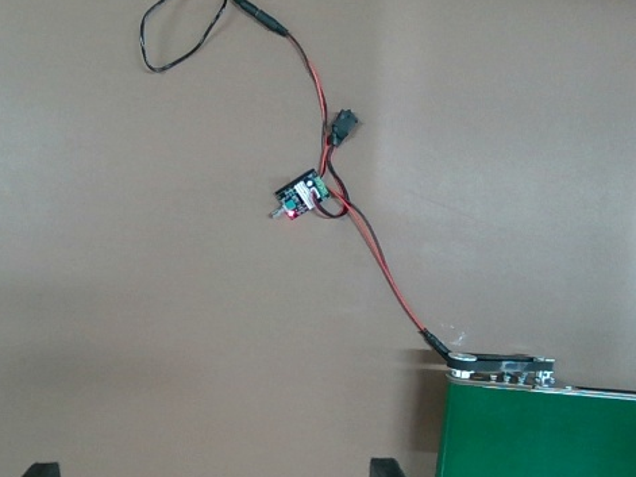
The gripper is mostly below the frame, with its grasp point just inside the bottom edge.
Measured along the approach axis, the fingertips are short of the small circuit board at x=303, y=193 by 40.4 centimeters.
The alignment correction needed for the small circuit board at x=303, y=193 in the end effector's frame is 6.4 centimeters right and 11.3 centimeters up.
